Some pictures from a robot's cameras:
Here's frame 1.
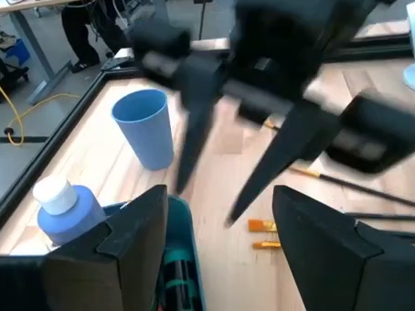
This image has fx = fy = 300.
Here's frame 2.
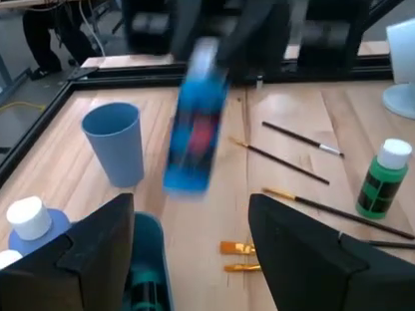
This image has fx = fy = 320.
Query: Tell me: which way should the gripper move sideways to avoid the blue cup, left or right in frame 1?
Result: right
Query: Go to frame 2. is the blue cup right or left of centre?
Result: left
